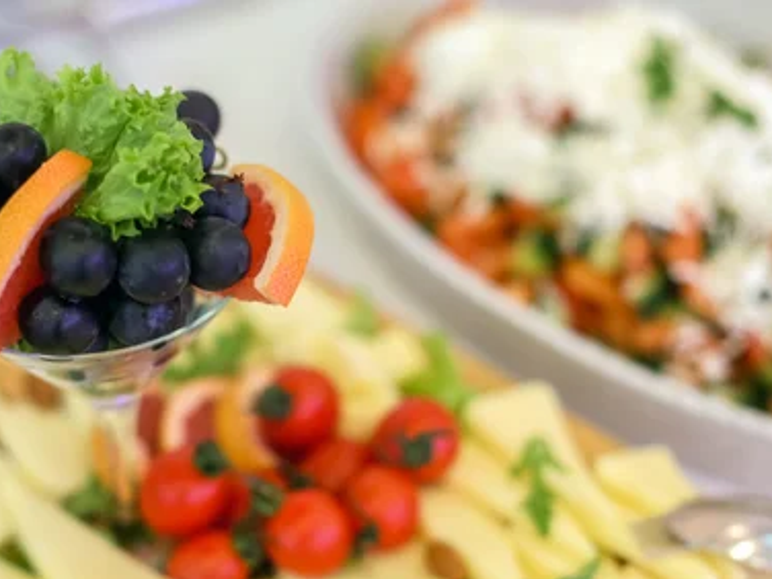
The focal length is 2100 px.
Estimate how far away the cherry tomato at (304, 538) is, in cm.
69.0
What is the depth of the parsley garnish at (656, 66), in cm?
86.1
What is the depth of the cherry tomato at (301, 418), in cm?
72.9
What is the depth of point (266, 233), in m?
0.61
